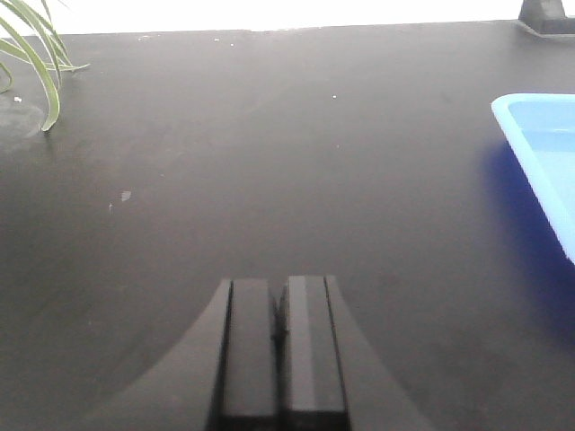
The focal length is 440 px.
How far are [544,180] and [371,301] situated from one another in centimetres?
15.9

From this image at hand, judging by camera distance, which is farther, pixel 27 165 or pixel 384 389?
pixel 27 165

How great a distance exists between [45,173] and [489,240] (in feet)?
1.279

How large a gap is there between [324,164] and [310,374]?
34.1cm

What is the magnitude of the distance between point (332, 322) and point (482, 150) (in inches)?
14.81

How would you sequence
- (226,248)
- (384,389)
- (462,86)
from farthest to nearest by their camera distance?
1. (462,86)
2. (226,248)
3. (384,389)

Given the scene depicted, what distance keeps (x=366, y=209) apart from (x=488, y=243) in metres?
0.091

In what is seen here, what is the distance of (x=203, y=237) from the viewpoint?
0.340 m

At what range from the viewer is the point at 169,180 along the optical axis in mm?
404

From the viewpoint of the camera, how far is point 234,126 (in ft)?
1.586

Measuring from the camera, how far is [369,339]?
0.258 metres

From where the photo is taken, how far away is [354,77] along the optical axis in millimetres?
575

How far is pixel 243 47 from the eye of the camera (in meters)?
0.693

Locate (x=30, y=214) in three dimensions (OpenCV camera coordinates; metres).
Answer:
(-0.206, 0.016, 0.374)

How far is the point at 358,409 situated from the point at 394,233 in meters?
0.273

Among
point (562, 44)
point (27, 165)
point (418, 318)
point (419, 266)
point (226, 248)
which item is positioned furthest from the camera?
point (562, 44)

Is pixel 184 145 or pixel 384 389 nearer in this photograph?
pixel 384 389

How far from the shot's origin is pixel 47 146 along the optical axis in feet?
1.527

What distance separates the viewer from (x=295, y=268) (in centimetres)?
30.8

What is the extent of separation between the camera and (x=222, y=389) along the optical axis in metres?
0.078

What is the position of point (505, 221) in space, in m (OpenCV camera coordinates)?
(0.171, 0.019, 0.336)

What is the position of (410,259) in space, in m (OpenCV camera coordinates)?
(0.092, 0.044, 0.309)

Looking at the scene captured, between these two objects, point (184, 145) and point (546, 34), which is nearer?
point (184, 145)
